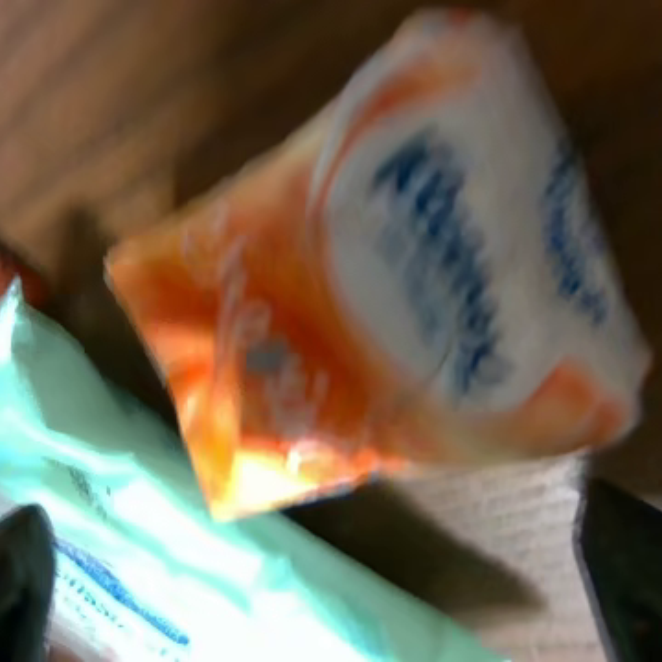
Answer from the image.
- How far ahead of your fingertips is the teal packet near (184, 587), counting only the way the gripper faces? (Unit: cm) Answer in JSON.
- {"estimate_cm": 0.8}
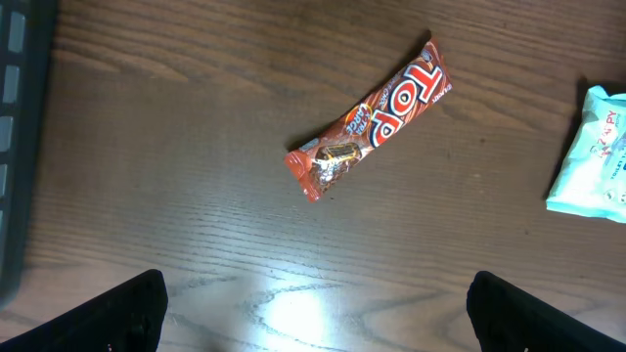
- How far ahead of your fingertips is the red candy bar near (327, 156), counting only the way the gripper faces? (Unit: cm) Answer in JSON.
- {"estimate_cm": 19.0}
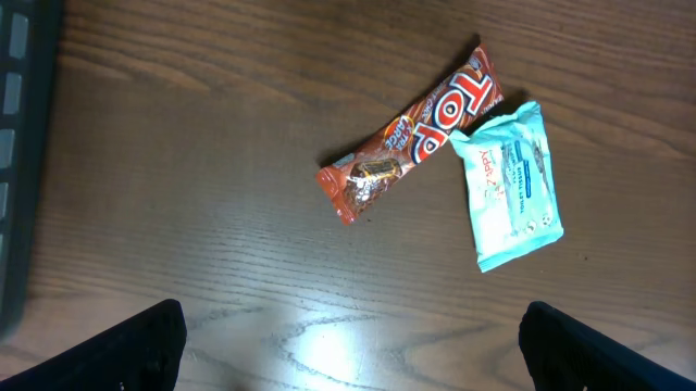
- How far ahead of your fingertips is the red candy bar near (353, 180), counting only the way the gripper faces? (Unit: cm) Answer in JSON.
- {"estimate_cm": 18.9}
